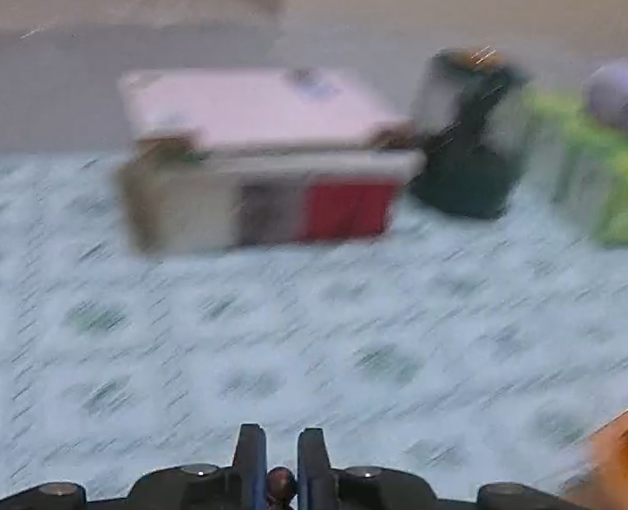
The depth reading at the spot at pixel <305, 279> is 52 centimeters.
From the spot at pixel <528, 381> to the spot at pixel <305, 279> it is 19 centimeters.
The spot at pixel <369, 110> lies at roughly 58 centimeters from the camera.
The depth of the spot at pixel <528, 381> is 44 centimeters.
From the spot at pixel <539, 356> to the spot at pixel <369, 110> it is 27 centimeters.
